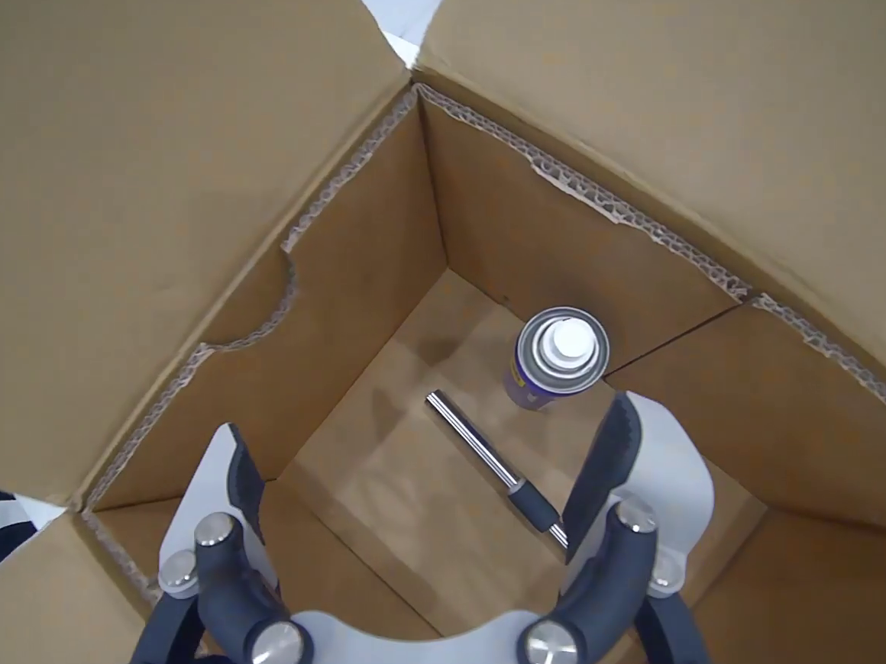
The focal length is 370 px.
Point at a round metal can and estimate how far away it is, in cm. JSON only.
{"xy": [561, 352], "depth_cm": 16.8}
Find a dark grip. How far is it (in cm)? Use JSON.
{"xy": [531, 504], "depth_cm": 25.3}
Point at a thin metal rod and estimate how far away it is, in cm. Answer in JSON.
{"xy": [442, 406], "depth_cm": 27.1}
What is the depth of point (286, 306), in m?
0.164
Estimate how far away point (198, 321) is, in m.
0.138
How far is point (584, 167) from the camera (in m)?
0.127
